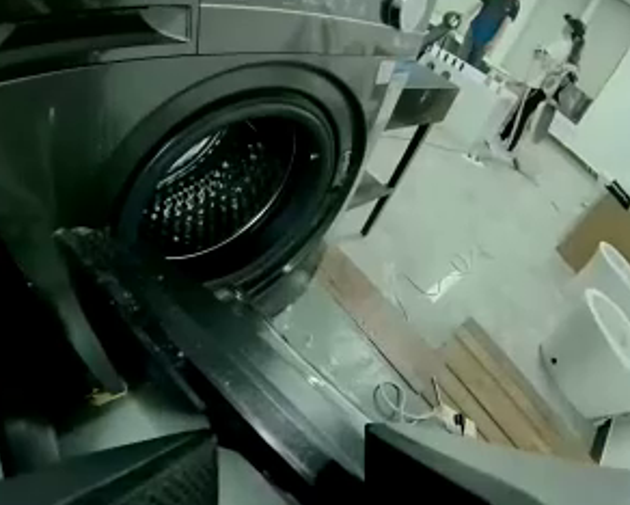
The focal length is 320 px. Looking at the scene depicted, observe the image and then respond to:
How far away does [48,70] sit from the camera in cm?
17.6

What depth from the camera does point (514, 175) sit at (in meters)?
3.078

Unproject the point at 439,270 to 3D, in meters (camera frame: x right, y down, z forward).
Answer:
(0.675, 0.095, 1.721)

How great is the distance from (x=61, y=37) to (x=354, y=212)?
168.5 centimetres

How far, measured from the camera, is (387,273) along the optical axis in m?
1.584

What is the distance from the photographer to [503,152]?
3330mm

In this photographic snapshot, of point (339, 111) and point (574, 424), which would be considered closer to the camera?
point (339, 111)

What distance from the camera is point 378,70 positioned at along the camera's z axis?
1.390ft

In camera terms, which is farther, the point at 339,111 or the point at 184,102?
the point at 339,111

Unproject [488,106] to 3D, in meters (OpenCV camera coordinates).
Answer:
(1.690, -1.417, 2.864)

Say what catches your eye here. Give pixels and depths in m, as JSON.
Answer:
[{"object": "dark grey washing machine", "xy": [177, 26], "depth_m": 0.219}]

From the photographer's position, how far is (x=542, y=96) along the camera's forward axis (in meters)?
2.794

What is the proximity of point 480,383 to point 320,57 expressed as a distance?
126.6cm

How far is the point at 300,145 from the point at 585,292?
5.499 ft

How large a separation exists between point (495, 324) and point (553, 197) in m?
2.458

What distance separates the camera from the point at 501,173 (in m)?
2.985

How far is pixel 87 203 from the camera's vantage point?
0.901ft

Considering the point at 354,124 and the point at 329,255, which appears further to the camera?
the point at 329,255
